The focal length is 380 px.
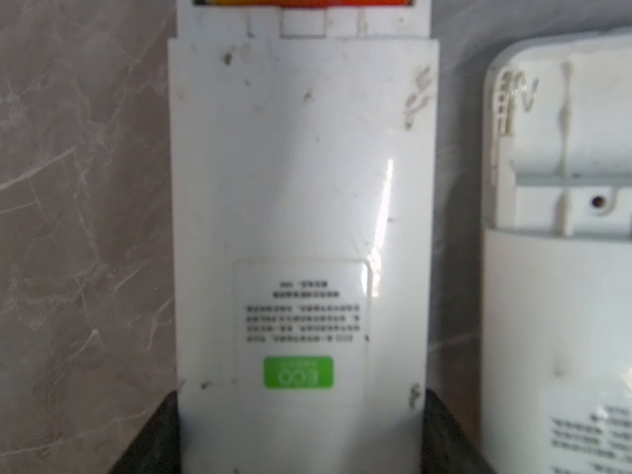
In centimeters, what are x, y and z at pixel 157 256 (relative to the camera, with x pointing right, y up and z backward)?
(-5.7, -0.6, -13.6)

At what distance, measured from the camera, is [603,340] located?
0.074m

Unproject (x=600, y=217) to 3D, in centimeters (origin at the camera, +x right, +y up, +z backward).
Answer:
(5.2, 0.4, -7.2)

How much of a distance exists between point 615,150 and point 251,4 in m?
0.075

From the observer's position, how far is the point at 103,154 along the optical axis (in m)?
0.134

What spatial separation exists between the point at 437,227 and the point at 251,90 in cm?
5.5

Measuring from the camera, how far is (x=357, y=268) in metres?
0.082

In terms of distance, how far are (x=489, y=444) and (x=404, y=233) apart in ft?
0.158

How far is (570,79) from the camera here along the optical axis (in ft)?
0.234

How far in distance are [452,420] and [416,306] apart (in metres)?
0.024

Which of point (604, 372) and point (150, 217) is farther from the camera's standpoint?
point (150, 217)

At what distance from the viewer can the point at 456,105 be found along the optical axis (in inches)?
3.50

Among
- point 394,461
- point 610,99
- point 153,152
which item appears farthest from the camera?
point 153,152

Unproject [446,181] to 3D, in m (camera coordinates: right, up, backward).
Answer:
(0.032, 0.013, -0.094)

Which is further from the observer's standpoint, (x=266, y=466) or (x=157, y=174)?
(x=157, y=174)

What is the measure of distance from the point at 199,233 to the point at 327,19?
0.049 m

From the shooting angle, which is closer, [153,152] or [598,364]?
[598,364]

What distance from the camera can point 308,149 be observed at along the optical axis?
0.077 meters

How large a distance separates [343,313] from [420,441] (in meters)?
0.032

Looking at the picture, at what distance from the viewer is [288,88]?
75 millimetres

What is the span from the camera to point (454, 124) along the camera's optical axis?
90 mm

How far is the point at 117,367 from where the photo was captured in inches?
6.23

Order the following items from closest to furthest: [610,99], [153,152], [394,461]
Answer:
[610,99]
[394,461]
[153,152]
